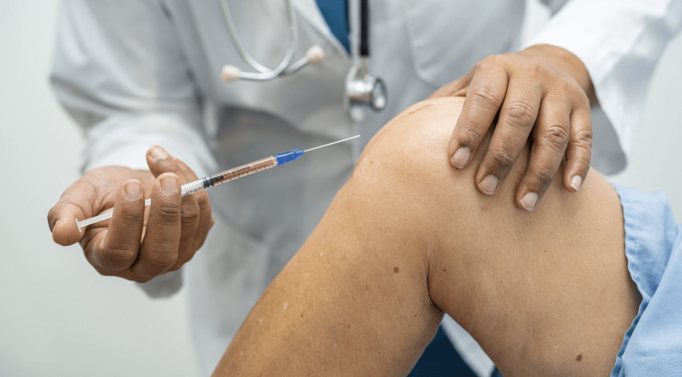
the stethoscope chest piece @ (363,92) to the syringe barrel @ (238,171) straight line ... 11 centimetres
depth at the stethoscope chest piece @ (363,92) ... 48 centimetres
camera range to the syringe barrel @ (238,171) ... 43 centimetres
